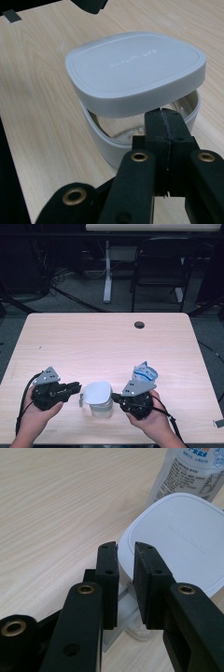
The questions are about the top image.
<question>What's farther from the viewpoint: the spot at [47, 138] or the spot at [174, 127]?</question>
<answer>spot at [47, 138]</answer>
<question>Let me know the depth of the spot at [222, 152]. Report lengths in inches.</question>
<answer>8.0</answer>
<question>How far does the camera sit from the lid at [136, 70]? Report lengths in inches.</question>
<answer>3.7</answer>
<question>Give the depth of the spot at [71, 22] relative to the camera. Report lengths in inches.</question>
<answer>15.2</answer>
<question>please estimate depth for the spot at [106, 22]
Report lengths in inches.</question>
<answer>14.9</answer>
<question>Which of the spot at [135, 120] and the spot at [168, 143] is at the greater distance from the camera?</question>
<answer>spot at [135, 120]</answer>
